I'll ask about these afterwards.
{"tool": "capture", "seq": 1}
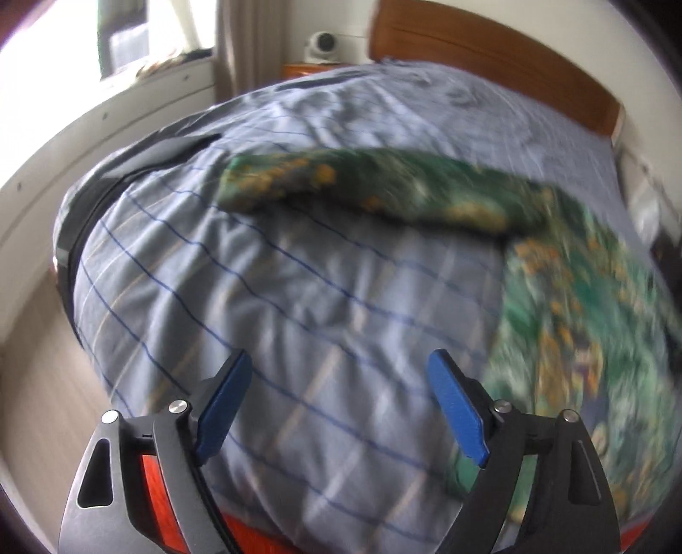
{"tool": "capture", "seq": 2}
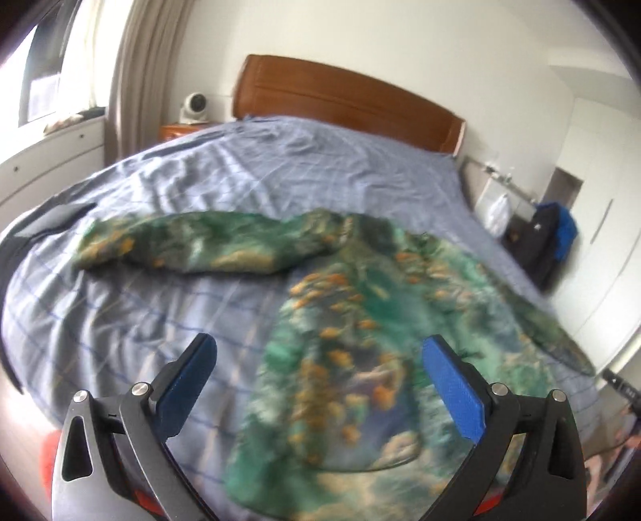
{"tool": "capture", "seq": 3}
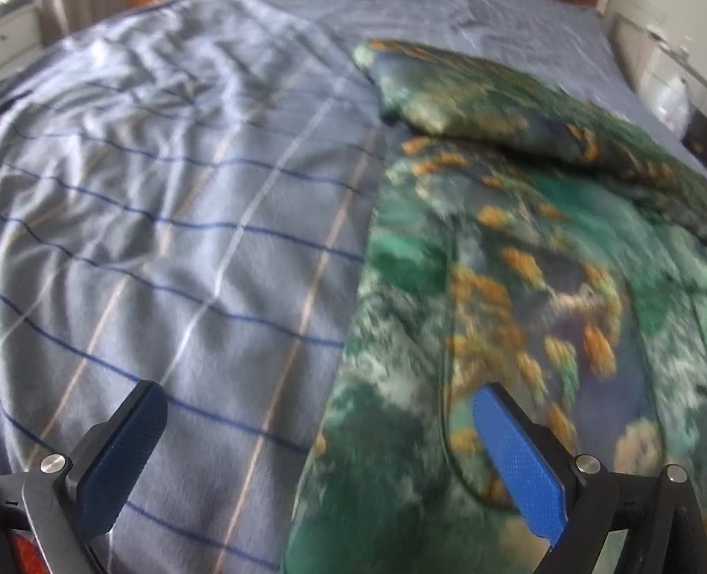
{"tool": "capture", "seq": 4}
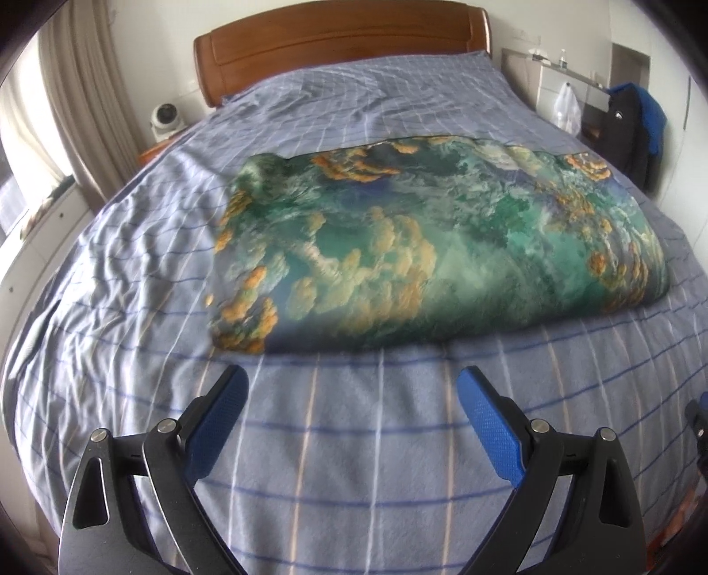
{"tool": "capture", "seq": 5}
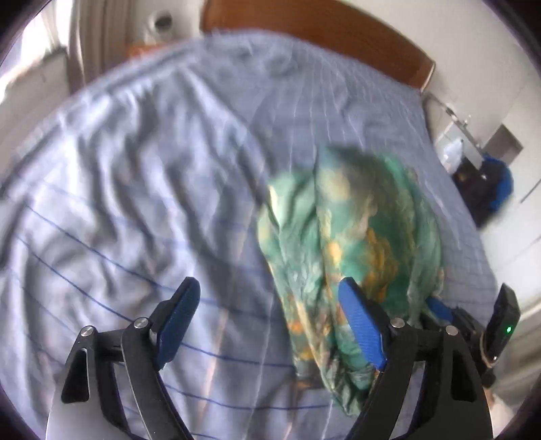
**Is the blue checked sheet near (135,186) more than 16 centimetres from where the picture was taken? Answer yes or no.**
yes

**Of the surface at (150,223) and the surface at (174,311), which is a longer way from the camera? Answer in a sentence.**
Ranking the surface at (150,223) and the surface at (174,311) by depth, the farther comes out as the surface at (150,223).

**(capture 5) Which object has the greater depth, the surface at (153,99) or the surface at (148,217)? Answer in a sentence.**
Of the surface at (153,99) and the surface at (148,217), the more remote from the camera is the surface at (153,99).

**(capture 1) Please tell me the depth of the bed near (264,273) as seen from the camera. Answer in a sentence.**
From the lens, the bed near (264,273) is about 22.7 centimetres away.

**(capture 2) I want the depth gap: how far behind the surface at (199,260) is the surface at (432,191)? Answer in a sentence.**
How much farther the surface at (432,191) is than the surface at (199,260) from the camera: 96.0 centimetres.

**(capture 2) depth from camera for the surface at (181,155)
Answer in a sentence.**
The depth of the surface at (181,155) is 67.0 centimetres.

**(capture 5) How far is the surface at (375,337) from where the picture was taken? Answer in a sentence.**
The depth at the surface at (375,337) is 6.3 centimetres.

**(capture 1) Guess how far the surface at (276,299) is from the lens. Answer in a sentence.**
The distance from the camera to the surface at (276,299) is 21.5 centimetres.

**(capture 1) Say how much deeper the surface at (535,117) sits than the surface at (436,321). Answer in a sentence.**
The distance from the camera to the surface at (535,117) exceeds that to the surface at (436,321) by 72.1 centimetres.

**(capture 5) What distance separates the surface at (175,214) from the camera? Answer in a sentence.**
The distance from the camera to the surface at (175,214) is 24.5 centimetres.

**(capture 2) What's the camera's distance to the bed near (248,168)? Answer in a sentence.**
Seen from the camera, the bed near (248,168) lies at a depth of 71.7 centimetres.

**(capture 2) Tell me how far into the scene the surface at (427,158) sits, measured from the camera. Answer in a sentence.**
The range from the camera to the surface at (427,158) is 161.6 centimetres.

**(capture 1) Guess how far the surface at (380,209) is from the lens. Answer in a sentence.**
The surface at (380,209) sits 27.6 centimetres from the camera.

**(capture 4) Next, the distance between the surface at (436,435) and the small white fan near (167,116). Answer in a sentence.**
The surface at (436,435) and the small white fan near (167,116) sit about 217.6 centimetres from each other.

